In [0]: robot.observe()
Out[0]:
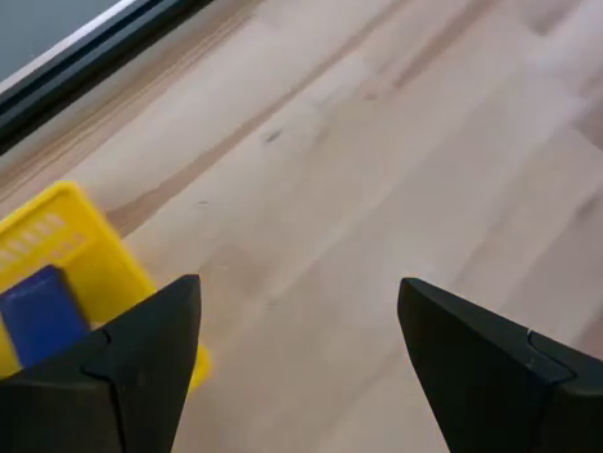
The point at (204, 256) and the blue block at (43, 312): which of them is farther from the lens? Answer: point at (204, 256)
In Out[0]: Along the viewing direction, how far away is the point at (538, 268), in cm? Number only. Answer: 26.4
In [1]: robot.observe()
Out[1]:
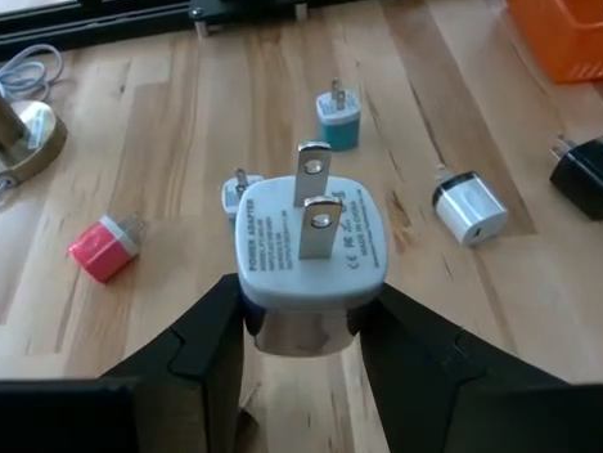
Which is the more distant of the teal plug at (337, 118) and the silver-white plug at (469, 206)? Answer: teal plug
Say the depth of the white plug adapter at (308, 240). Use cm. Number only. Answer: 7.4
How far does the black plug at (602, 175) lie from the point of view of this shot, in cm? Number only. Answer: 25.8
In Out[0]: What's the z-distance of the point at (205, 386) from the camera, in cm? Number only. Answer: 21.8
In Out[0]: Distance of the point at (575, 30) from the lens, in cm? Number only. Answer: 32.5
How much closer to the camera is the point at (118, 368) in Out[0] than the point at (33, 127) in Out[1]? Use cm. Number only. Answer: 30.0
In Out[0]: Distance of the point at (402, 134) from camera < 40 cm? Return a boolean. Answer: true
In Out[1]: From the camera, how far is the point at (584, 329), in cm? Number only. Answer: 23.9
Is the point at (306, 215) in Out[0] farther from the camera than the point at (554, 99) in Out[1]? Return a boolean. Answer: false
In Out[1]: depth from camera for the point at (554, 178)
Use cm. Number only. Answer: 28.6
